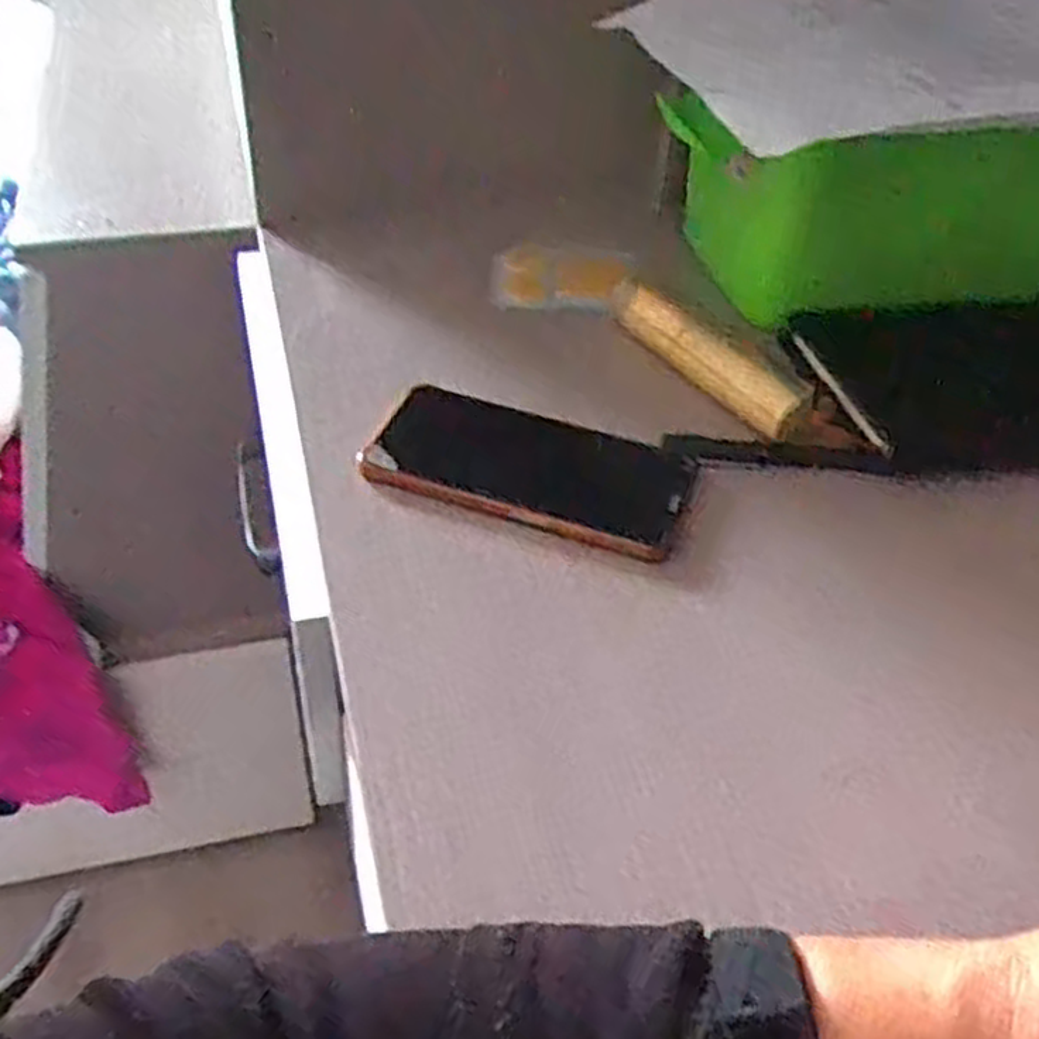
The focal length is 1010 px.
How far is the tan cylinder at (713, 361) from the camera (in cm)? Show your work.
Endpoints: (619, 290), (794, 415)
Actual span ≈ 12.5 cm
Span in pixels = √((794 - 619)² + (415 - 290)²) = 215 px
Depth = focal length × actual span / span in pixels = 1010 × 12.5 / 215 = 58.7 cm
